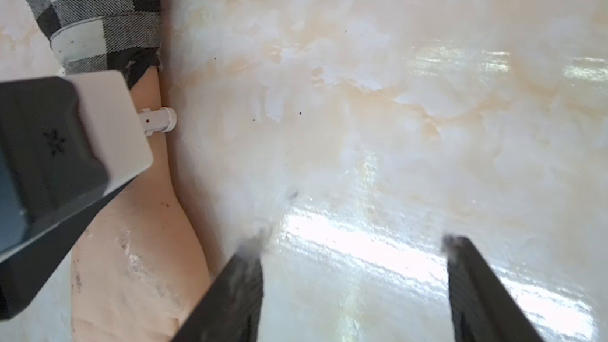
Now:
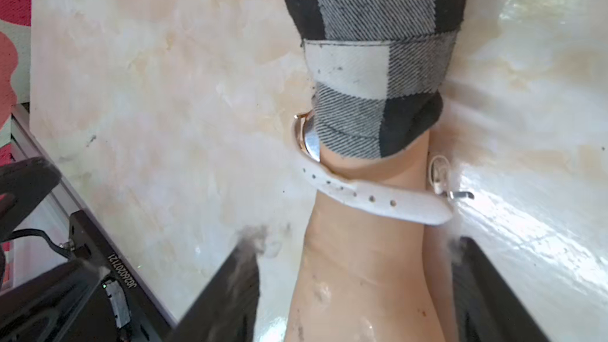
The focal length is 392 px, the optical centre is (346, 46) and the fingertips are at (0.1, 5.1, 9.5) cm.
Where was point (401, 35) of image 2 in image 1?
[109, 12]
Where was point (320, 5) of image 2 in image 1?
[54, 7]
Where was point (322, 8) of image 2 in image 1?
[55, 8]
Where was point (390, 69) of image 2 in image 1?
[105, 33]
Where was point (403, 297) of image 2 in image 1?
[146, 195]
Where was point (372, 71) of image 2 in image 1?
[93, 37]
